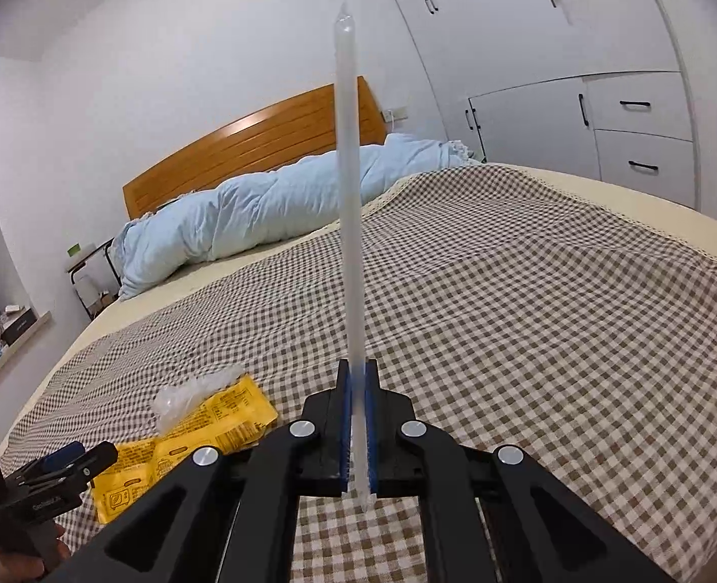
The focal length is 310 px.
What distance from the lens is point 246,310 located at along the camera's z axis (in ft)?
1.668

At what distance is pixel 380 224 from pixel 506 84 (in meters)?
1.114

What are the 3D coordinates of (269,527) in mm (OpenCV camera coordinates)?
(-17, 45, 45)

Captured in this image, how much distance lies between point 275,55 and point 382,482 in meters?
2.209

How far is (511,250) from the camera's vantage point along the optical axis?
0.364 m

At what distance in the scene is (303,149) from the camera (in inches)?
68.80

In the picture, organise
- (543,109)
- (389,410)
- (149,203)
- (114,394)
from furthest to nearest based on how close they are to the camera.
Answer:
(149,203)
(543,109)
(114,394)
(389,410)

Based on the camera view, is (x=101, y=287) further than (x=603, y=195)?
Yes

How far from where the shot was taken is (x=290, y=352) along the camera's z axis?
35.8 centimetres

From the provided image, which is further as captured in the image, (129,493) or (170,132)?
(170,132)

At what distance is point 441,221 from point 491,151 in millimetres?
1302

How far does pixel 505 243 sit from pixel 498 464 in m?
0.400

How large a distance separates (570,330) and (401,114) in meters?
2.005

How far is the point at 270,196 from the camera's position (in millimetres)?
811

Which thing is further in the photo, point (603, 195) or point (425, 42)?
point (425, 42)

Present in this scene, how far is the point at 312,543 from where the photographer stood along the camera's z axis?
14.8cm

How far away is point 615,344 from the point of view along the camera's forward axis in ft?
0.627

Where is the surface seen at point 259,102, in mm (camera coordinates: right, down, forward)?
(-627, -1195, 1642)

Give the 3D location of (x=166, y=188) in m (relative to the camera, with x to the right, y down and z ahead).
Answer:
(-1.245, -0.668, 1.664)

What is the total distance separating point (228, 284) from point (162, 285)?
23.11 inches

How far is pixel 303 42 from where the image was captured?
4.988 ft

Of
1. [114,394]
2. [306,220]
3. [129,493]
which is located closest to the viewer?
[129,493]

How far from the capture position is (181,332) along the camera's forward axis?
53.5 cm
